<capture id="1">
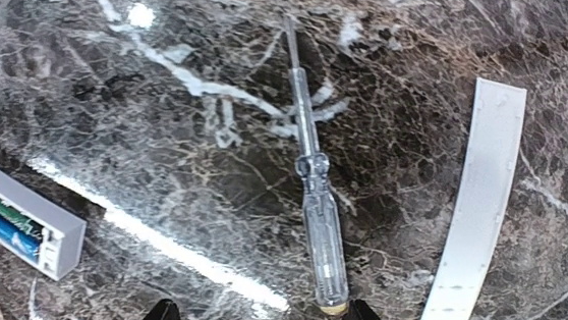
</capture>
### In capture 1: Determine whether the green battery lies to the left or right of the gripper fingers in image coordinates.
left

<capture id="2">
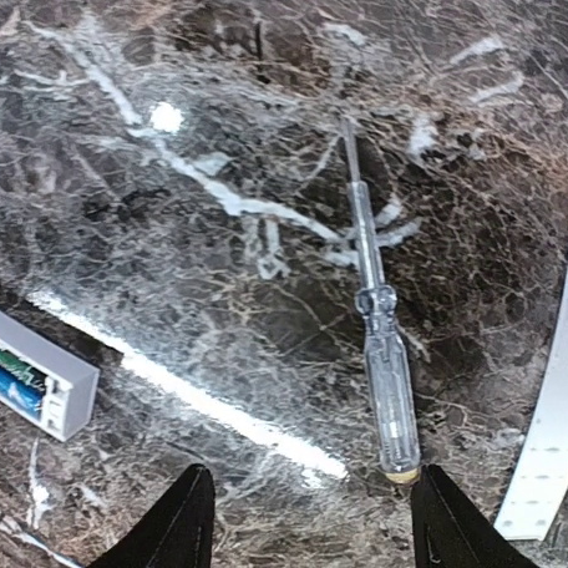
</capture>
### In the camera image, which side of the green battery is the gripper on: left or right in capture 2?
right

